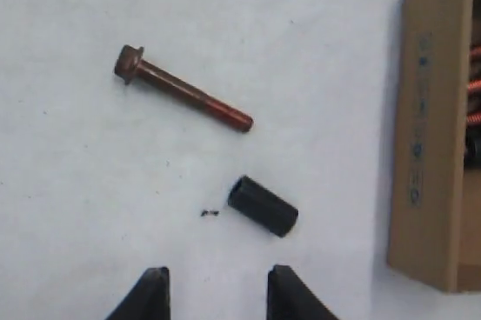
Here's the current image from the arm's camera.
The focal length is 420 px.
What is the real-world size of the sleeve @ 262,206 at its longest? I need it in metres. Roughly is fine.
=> 0.04m
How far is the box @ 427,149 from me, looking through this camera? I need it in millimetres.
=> 207mm
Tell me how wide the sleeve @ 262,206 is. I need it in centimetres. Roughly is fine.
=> 2cm
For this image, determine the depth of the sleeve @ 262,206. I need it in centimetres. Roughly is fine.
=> 22cm
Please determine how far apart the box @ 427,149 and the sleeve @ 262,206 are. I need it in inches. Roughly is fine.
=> 3in
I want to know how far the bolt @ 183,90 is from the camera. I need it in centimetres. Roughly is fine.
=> 21cm
